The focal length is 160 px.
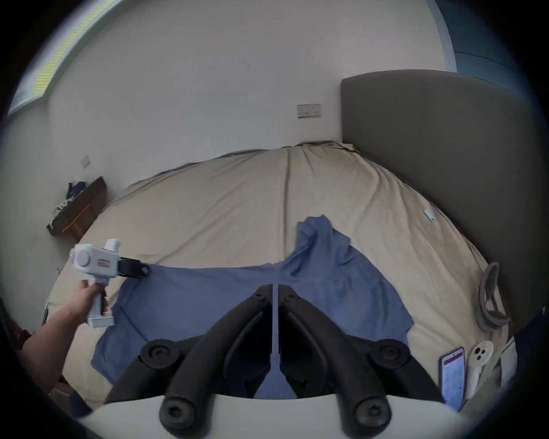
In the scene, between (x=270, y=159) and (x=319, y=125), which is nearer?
(x=270, y=159)

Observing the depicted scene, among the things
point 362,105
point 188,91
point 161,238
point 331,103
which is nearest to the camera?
point 161,238

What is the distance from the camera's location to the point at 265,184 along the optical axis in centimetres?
65.7

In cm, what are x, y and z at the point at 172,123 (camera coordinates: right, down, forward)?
(-74.1, -70.0, 89.2)

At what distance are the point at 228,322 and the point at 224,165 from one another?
1004 mm

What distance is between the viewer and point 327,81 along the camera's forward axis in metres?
0.83

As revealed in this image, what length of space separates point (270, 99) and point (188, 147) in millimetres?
689

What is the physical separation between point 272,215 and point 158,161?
1178 millimetres

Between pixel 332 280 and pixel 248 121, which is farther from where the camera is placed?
pixel 248 121

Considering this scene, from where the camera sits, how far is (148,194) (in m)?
0.82

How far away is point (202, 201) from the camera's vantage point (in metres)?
0.62

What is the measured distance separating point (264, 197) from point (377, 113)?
726mm

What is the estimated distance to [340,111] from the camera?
3.170 ft

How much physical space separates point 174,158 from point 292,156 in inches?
35.85

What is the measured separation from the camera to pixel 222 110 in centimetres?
91.2

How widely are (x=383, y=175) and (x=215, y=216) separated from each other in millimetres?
741

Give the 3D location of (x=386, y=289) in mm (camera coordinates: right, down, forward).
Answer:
(227, 141, 260)

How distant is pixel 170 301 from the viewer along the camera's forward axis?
0.29 metres

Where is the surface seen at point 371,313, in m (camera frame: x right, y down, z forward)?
(0.177, 0.173, 0.232)

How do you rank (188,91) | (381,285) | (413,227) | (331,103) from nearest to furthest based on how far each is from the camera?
(381,285)
(413,227)
(188,91)
(331,103)

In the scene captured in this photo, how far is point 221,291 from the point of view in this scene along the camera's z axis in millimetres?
309

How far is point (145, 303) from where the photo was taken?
0.28 m

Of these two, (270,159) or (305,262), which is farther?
(270,159)
